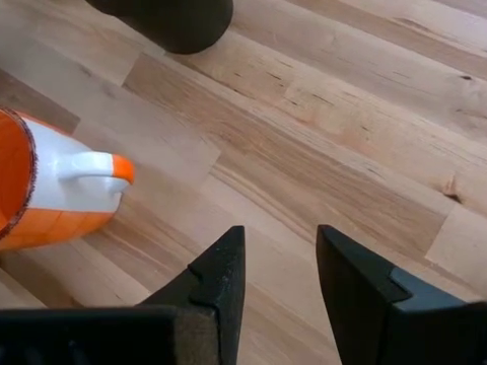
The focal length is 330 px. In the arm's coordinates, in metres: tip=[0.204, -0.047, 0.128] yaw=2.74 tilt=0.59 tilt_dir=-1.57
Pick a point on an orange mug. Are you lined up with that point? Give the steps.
Orange mug: pixel (3, 183)
Spot straight below the gripper: (316, 241)
Gap right in the image ~ -0.216 m
Gap up in the image ~ 0.040 m
Image right, in the arm's axes = (cos(yaw), sin(yaw)) = (cos(2.74), sin(2.74)) = (-0.920, 0.391)
Image up, in the arm's axes = (-sin(yaw), cos(yaw)) = (-0.391, -0.920)
Move = gap right * image right + gap up * image up = -0.216 * (-0.920, 0.391) + 0.040 * (-0.391, -0.920) = (0.183, -0.121) m
New position = tip + move = (0.204, -0.047) + (0.183, -0.121) = (0.387, -0.168) m
Distance to move = sqrt(0.183**2 + (-0.121)**2) = 0.219 m
Lined up (within 0.02 m)? 0.219 >= 0.02, so no
